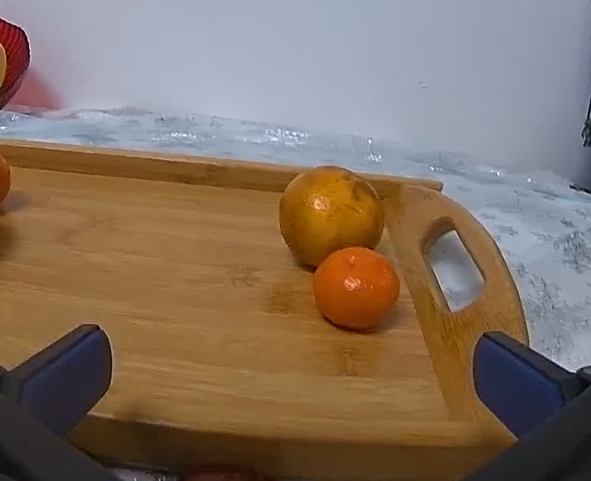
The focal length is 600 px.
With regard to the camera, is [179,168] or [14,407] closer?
[14,407]

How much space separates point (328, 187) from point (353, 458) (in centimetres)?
14.6

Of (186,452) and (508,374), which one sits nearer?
(508,374)

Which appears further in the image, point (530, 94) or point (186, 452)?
point (530, 94)

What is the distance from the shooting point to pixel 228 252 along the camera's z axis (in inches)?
12.19

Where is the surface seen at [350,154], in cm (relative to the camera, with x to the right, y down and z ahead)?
(5.3, -8.2, 56.9)

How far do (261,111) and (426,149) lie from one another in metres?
0.212

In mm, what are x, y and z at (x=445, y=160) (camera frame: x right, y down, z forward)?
(155, -81, 604)

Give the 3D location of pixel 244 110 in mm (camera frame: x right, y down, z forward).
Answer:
(-63, -159, 723)

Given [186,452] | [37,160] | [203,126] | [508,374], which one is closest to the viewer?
[508,374]

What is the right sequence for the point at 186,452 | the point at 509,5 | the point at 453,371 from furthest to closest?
the point at 509,5
the point at 453,371
the point at 186,452

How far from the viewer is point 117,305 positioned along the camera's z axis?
0.832 ft

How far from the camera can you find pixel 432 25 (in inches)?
26.79

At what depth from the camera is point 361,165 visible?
1.738ft

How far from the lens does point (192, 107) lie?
722mm

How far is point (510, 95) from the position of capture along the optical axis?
71.2cm

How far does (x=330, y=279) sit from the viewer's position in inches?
9.93

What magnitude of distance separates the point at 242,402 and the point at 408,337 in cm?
8.3

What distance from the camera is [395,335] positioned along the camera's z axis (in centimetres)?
25.4

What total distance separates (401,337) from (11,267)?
18.4cm

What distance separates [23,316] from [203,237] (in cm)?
11.5

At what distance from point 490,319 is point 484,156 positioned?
21.83 inches

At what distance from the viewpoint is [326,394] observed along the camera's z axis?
8.46 inches
